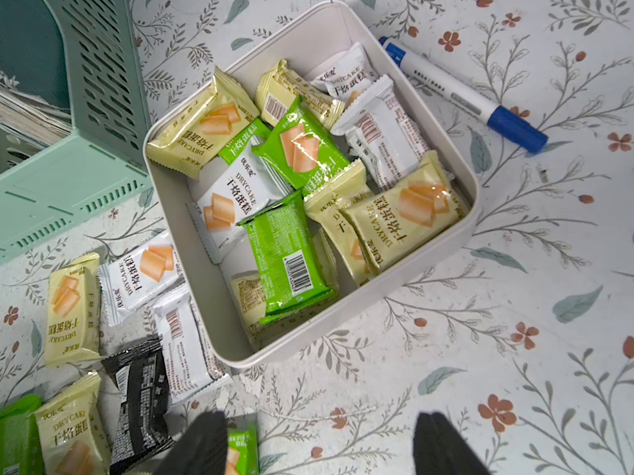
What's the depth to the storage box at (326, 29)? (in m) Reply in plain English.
From the viewpoint of this photo, the storage box at (326, 29) is 0.299 metres away.
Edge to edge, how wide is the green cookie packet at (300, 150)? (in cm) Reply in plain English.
Edge to edge, the green cookie packet at (300, 150) spans 5.4 centimetres.
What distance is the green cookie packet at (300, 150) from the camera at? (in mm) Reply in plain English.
Seen from the camera, the green cookie packet at (300, 150) lies at a depth of 278 millimetres.
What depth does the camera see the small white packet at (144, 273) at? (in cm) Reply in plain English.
Seen from the camera, the small white packet at (144, 273) lies at a depth of 31.1 centimetres.
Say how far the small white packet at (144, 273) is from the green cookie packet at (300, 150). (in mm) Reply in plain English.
The green cookie packet at (300, 150) lies at a distance from the small white packet at (144, 273) of about 159 millimetres.
